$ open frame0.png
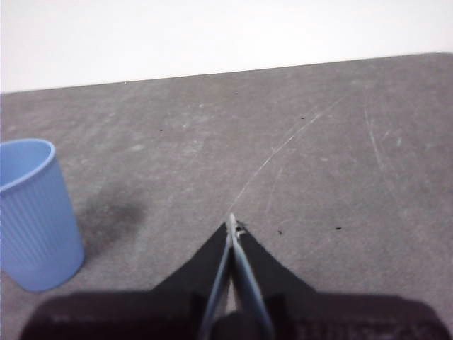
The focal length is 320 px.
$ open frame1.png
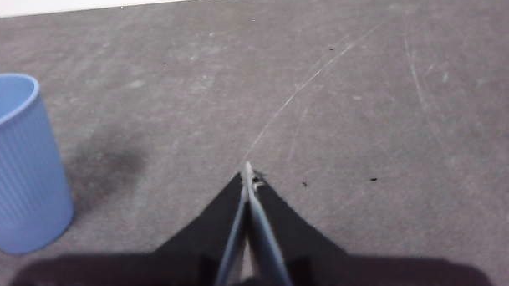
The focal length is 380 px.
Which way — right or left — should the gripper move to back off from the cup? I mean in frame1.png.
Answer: Right.
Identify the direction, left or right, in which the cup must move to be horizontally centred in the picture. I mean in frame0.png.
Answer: Right.
